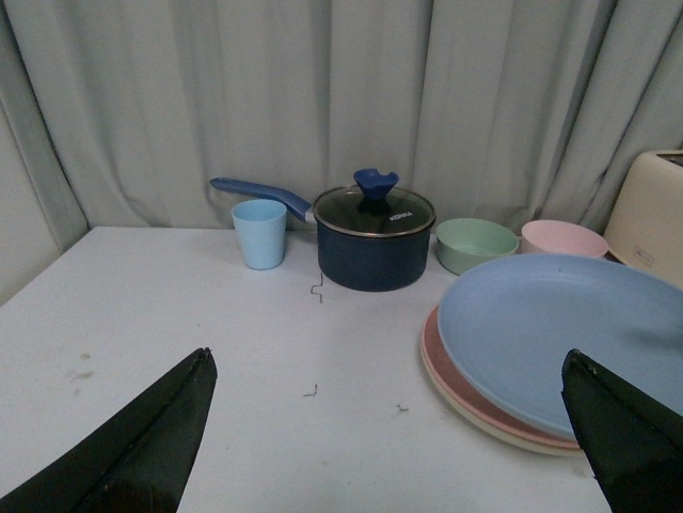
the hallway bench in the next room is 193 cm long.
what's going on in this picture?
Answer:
a white table in front of a grey curtain holds a dark blue pot with a glass lid, a light blue cup, green and pink bowls, a stack of plates and part of a cream toaster, with black gripper fingers in the foreground.
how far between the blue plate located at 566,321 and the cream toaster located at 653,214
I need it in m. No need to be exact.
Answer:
roughly 0.24 m
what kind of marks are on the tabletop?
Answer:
small dark squiggles and faint smudges
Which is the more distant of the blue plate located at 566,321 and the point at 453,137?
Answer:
the point at 453,137
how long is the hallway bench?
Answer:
the hallway bench is 193 cm long.
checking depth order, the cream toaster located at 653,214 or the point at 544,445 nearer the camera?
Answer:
the point at 544,445
